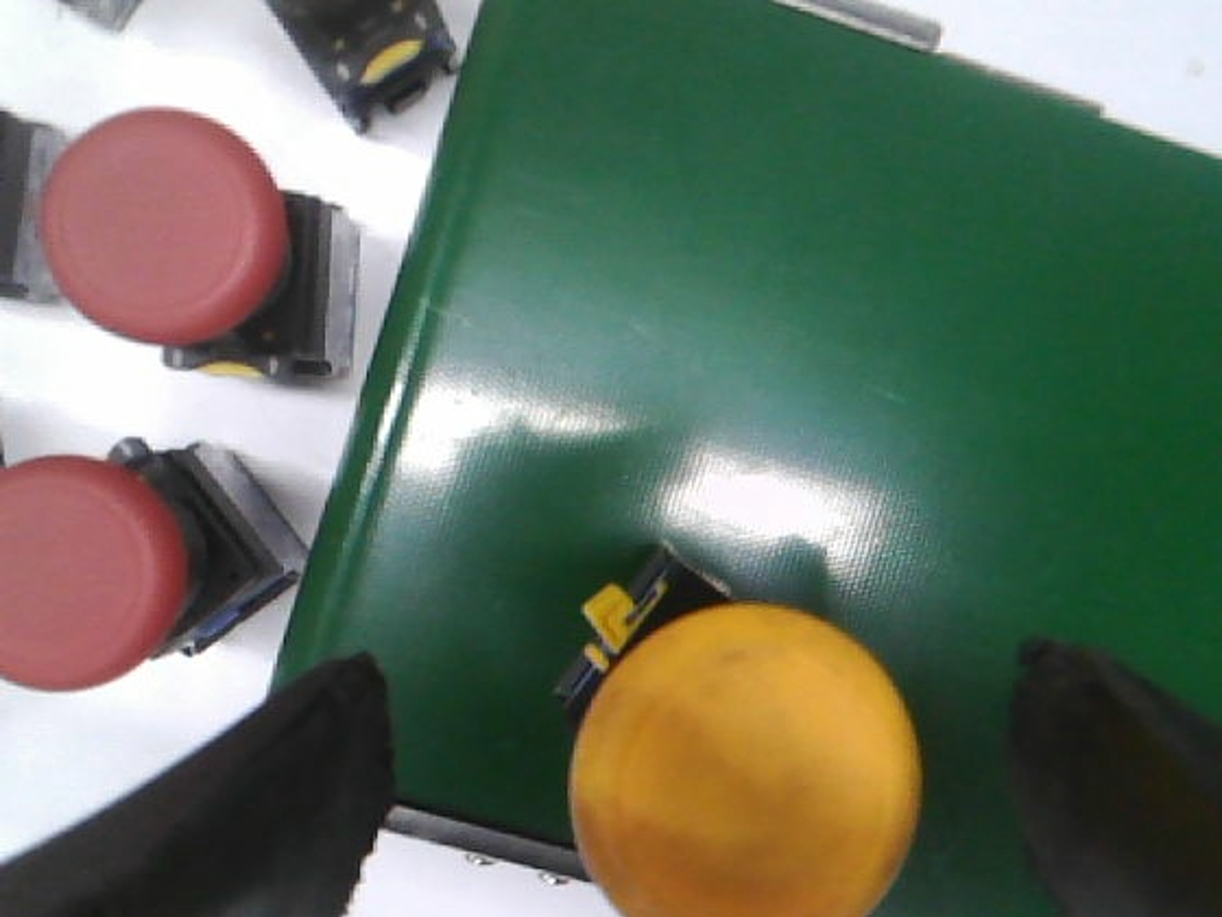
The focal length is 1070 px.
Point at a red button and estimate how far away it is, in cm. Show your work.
Location: (162, 217)
Endpoints: (109, 120), (217, 335)
Apparent size = sqrt((217 - 109)^2 + (335 - 120)^2) = 241 px
Physical size ≈ 3.8 cm
Distance = focal length * physical size / apparent size = 1070 * 3.8 / 241 = 16.9 cm
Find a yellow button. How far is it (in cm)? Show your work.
Location: (745, 791)
Endpoints: (570, 784), (919, 784)
Apparent size = 919 - 570 = 349 px
Physical size ≈ 4.3 cm
Distance = focal length * physical size / apparent size = 1070 * 4.3 / 349 = 13.2 cm
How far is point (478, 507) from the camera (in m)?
0.186
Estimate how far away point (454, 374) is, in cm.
18.6
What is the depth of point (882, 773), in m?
0.129
